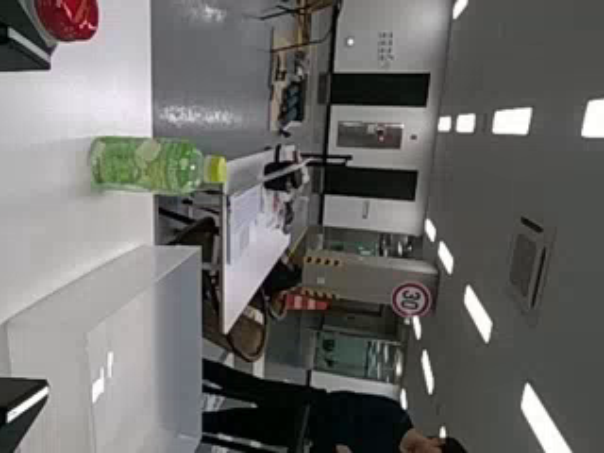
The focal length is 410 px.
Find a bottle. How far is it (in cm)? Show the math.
Location: (159, 165)
Opposite edges: (90, 163), (224, 168)
Apparent size = sqrt((224 - 90)^2 + (168 - 163)^2) = 134 px
True size: about 15.3 cm
Depth = focal length * true size / apparent size = 410 * 15.3 / 134 = 46.8 cm
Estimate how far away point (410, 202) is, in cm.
931.4
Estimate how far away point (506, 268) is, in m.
4.400
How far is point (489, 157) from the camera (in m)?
5.348
